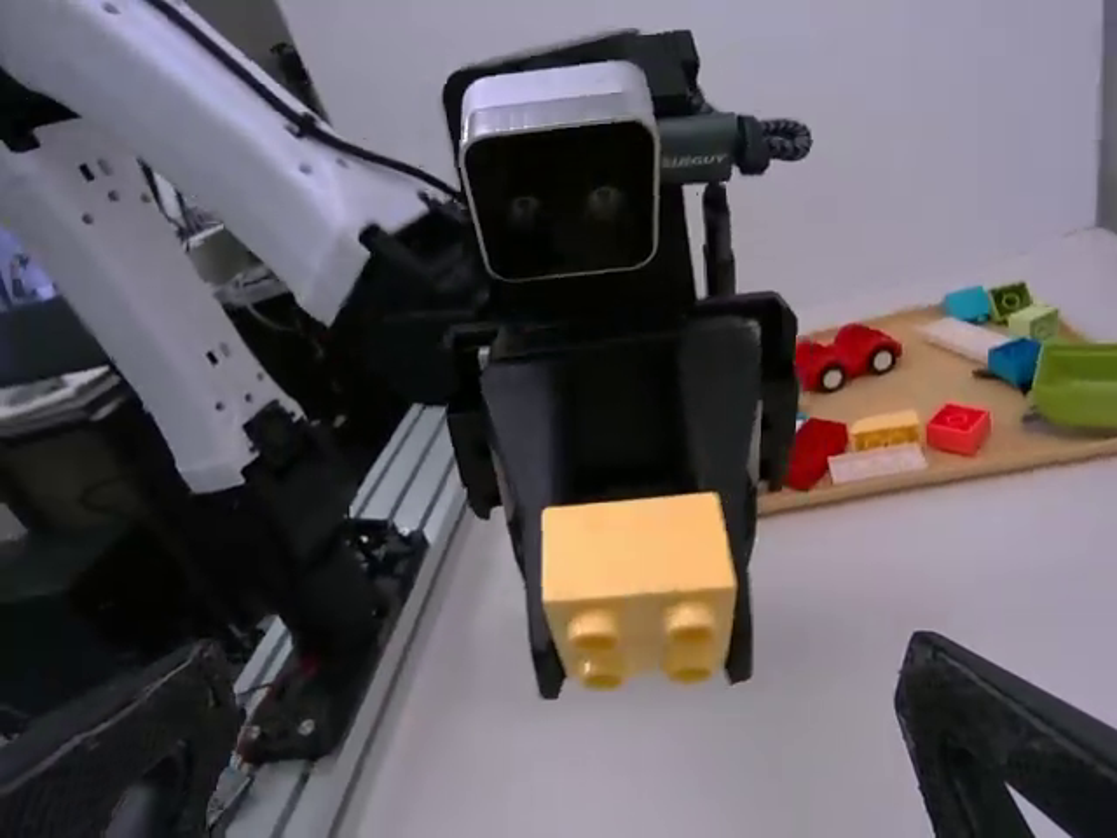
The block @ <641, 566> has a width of 0.03m.
